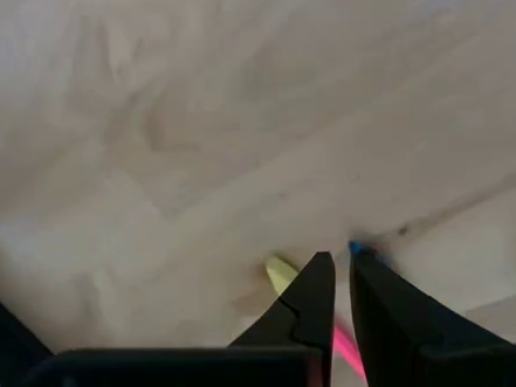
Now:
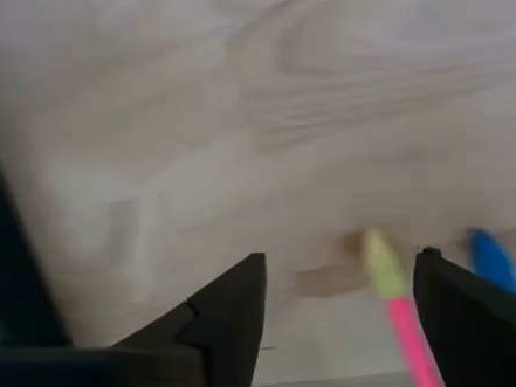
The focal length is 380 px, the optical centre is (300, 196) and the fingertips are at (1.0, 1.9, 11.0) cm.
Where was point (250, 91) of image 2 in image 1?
[139, 173]
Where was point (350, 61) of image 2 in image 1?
[207, 129]
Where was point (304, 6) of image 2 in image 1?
[155, 92]
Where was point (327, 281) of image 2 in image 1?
[255, 302]
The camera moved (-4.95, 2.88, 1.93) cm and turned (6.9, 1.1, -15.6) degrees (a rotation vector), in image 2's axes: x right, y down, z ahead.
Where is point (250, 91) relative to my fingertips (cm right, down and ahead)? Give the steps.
In image 1: (139, 173)
Lens distortion: small
Corrected for the turn = (139, 173) rotated by (-6.9, -1.1, 15.6) degrees = (138, 175)
Shift in x = 138 - 250 = -112 px
Pixels from centre = 138 - 300 = -162 px
Depth = (focal length × move right - pixels from centre × move ahead) / shift = (380 × (-4.95) - (-162) × 1.93) / (-112) = (-1881 - (-312.66)) / (-112) = -1568.34 / (-112) = 14.0 cm
Right of the camera = (x - centre x) × depth / focal length = (250 - 300) × 14.0 / 380 = -1.8 cm
Down from the camera = (y - centre y) × depth / focal length = (91 - 196) × 14.0 / 380 = -3.9 cm
From the fingertips = (right, down, depth) - fingertips = (-1.8, -3.9, 14.0) - (1.0, 1.9, 11.0) = (-2.8, -5.8, 3.0) cm
Is that point where the fingertips would close? no
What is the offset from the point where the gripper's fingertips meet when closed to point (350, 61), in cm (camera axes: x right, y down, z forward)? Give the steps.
In image 1: (207, 129)
Lens distortion: small
Corrected for the turn = (207, 129) rotated by (-6.9, -1.1, 15.6) degrees = (216, 152)
Shift in x = 216 - 350 = -134 px
Pixels from centre = 216 - 300 = -84 px
Depth = (focal length × move right - pixels from centre × move ahead) / shift = (380 × (-4.95) - (-84) × 1.93) / (-134) = (-1881 - (-162.12)) / (-134) = -1718.88 / (-134) = 12.8 cm
Right of the camera = (x - centre x) × depth / focal length = (350 - 300) × 12.8 / 380 = 1.7 cm
Down from the camera = (y - centre y) × depth / focal length = (61 - 196) × 12.8 / 380 = -4.5 cm
From the fingertips = (right, down, depth) - fingertips = (1.7, -4.5, 12.8) - (1.0, 1.9, 11.0) = (0.7, -6.4, 1.8) cm
Is that point where the fingertips would close? no
